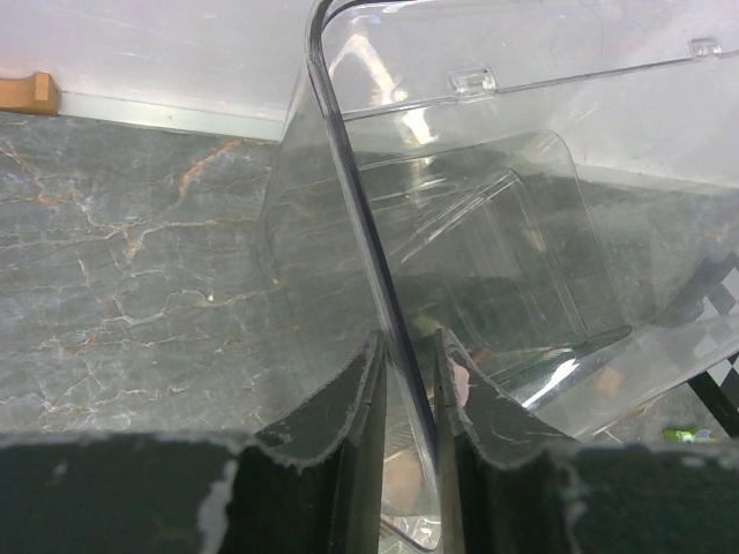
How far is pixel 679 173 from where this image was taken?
24.7 cm

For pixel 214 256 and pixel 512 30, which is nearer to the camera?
pixel 512 30

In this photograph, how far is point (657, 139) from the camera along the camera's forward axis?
0.780ft

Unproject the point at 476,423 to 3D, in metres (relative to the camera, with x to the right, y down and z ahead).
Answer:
(0.017, 0.024, 0.080)

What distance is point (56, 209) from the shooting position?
16.56 inches

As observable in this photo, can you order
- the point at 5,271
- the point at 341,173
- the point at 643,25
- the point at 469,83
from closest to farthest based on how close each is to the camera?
the point at 341,173, the point at 469,83, the point at 643,25, the point at 5,271

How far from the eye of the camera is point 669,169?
0.248 meters

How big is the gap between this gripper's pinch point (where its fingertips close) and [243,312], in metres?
0.318

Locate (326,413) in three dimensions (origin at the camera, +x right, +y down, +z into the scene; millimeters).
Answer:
(-7, 23, 86)

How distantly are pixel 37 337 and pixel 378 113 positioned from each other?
0.358 m

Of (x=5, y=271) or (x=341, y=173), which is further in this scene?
(x=5, y=271)

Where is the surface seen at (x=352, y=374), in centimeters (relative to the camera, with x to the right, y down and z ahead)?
(-0.3, 2.1, 10.6)

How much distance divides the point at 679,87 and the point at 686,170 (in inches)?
1.82

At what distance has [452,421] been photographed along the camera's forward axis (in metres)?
0.081

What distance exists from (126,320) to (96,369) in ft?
0.140

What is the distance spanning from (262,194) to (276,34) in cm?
14.0

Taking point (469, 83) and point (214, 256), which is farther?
point (214, 256)

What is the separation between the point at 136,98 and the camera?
1.512 feet

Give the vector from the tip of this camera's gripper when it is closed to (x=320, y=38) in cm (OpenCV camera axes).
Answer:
(-2.7, -9.0, 0.2)

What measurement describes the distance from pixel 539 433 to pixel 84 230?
1.428 feet

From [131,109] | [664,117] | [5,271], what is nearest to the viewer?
[664,117]

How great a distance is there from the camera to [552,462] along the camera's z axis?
3.2 centimetres

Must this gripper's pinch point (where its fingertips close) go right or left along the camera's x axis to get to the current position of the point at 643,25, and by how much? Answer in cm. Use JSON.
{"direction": "right", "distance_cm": 10.9}

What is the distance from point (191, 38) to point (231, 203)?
0.443 ft

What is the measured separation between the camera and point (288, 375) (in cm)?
44.1

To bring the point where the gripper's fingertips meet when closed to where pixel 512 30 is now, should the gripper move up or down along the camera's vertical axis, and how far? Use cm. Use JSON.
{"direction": "up", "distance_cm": 11.2}

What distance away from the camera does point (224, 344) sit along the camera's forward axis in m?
0.432
